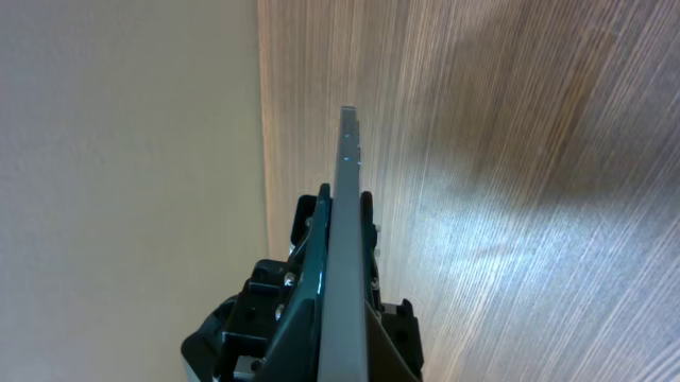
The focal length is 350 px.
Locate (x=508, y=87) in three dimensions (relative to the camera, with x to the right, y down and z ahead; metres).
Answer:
(0.138, -0.082, 0.275)

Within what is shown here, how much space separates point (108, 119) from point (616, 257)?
504 mm

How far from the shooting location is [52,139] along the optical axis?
0.354 meters

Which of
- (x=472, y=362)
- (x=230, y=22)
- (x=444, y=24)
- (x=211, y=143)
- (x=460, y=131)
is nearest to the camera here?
(x=444, y=24)

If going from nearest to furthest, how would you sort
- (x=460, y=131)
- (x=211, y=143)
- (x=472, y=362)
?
(x=460, y=131)
(x=472, y=362)
(x=211, y=143)

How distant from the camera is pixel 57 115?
0.349 metres

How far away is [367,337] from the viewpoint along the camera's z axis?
70 millimetres

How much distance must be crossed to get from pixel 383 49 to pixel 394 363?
0.333 m

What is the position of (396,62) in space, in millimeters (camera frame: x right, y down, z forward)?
(59, -126, 338)

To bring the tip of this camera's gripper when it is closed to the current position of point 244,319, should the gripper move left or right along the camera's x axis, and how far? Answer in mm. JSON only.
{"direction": "left", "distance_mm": 49}

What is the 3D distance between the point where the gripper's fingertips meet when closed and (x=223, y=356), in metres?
0.108

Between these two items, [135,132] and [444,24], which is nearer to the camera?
[444,24]

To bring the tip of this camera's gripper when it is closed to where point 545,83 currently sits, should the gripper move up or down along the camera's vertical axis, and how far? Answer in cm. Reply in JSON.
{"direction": "up", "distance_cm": 11.5}

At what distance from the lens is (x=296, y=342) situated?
0.068 meters

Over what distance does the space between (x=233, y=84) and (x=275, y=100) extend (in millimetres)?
62

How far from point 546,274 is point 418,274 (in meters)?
0.145

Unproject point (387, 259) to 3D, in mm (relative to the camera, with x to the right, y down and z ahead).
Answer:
(65, 90, 446)

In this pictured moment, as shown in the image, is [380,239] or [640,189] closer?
[640,189]

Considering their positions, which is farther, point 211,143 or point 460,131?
point 211,143

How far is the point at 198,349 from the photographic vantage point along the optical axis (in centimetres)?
24.9

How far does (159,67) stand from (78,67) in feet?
0.264

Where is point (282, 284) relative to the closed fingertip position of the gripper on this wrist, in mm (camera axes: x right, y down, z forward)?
(-29, 17, 92)

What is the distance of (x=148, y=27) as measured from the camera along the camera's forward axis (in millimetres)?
377

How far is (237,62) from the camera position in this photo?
471 millimetres

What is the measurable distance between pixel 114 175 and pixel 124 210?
5.1cm

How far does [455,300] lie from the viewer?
15.32 inches

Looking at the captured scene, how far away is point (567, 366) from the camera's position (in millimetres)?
322
